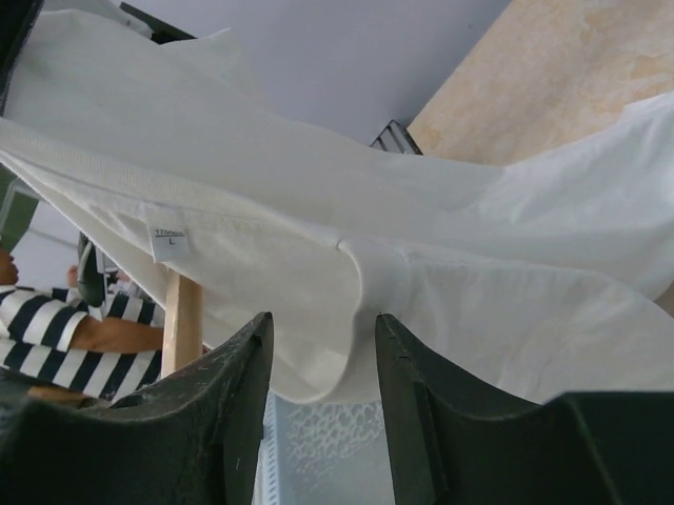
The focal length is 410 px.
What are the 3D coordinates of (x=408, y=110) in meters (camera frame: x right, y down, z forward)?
(0.142, -0.290, 0.822)

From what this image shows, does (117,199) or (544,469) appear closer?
(544,469)

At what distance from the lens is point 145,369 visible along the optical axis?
124.0 centimetres

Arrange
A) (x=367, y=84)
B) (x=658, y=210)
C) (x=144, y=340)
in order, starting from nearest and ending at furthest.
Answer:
(x=658, y=210), (x=367, y=84), (x=144, y=340)

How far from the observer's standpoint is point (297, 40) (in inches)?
27.78

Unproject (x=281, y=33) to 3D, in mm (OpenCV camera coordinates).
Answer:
(-94, -379, 695)

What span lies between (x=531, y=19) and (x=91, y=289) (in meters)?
0.765

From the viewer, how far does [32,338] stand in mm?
1059

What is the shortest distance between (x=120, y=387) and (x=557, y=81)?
4.301 ft

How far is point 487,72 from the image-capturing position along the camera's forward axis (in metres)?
0.640

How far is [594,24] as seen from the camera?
0.498 meters

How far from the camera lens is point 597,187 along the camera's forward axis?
307 mm

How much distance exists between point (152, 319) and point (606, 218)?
4.228 feet

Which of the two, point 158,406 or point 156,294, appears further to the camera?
point 156,294

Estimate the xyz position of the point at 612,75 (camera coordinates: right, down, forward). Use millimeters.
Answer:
(304, -200, 450)

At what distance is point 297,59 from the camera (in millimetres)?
728

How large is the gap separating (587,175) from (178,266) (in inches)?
11.77

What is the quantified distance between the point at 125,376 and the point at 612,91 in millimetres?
1322

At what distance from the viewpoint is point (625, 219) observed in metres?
0.302

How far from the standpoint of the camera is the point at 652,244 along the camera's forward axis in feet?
0.984

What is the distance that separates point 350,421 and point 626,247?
16.23 inches

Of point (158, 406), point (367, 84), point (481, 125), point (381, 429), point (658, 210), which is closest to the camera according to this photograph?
point (158, 406)

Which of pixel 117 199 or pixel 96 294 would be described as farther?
pixel 96 294
